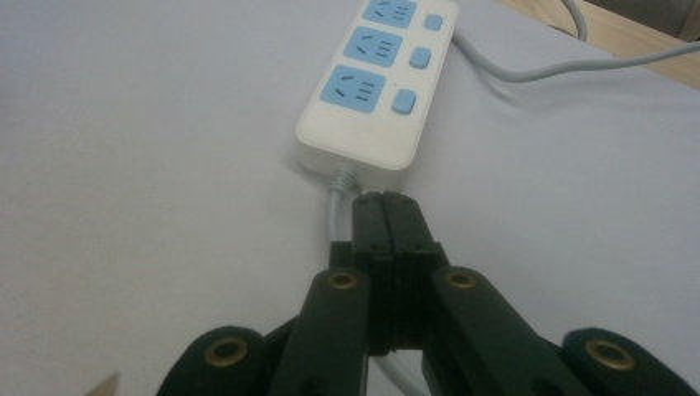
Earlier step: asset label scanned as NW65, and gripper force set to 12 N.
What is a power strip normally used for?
It supplies electricity to several devices from one wall outlet.
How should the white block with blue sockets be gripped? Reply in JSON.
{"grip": "hold the plastic body by its sides", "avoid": ["pulling on the cord", "poking the sockets", "pressing the switches"]}
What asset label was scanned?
The scanned asset label was NW65.
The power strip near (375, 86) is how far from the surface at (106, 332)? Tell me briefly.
~20.1 centimetres
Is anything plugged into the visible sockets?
No, they are empty.
